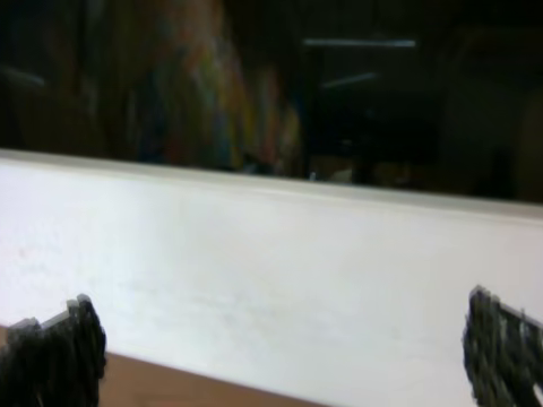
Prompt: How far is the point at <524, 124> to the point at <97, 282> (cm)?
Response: About 86.7 cm

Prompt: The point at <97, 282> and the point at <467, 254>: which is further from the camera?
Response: The point at <97, 282>

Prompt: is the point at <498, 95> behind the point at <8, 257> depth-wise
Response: No

